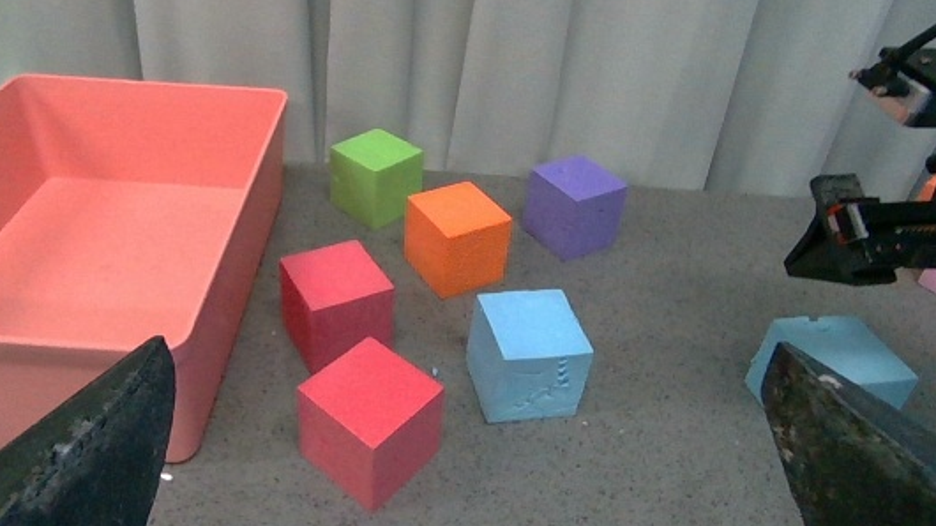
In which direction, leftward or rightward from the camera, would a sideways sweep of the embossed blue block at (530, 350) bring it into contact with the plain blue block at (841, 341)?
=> rightward
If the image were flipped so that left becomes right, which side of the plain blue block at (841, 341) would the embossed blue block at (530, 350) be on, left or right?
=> right
